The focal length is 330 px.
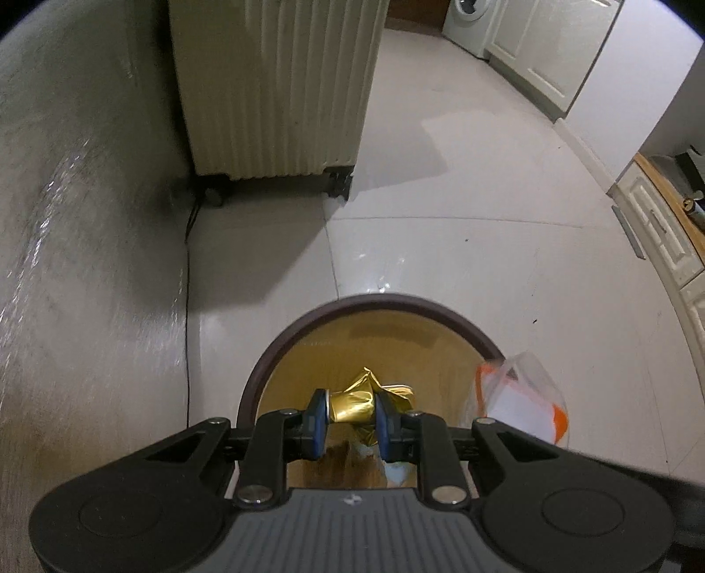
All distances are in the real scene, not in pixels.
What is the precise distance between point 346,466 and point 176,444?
370 mm

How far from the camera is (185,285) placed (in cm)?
53.1

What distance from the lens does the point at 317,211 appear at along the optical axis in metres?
0.679

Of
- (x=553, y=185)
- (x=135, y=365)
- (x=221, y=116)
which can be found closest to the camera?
(x=135, y=365)

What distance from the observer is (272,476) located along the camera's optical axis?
0.224ft

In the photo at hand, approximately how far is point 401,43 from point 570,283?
1768 mm

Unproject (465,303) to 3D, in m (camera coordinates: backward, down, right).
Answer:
(-0.624, -0.037, 0.224)

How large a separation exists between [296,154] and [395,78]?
92.0cm

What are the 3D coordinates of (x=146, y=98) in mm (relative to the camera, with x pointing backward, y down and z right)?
(-309, -311, -285)

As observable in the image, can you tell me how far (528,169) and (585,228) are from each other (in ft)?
0.911

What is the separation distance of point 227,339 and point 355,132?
0.456 meters

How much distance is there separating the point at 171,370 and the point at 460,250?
1.994ft

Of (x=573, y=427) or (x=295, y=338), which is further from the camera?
(x=573, y=427)

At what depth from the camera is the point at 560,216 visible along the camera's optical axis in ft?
2.702

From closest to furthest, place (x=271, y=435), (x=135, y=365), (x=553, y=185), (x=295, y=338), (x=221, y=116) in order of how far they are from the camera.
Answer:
(x=271, y=435) < (x=295, y=338) < (x=135, y=365) < (x=221, y=116) < (x=553, y=185)

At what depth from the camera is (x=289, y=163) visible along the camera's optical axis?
1.999ft

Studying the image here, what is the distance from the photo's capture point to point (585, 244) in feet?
2.586

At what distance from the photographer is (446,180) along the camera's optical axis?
0.793m

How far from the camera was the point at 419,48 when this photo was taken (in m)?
1.431

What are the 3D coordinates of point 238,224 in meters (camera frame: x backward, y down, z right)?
(-0.638, -0.206, -0.236)

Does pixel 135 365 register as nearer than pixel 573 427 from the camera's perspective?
Yes

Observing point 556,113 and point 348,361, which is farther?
point 556,113

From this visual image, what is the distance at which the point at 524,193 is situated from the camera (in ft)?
2.746
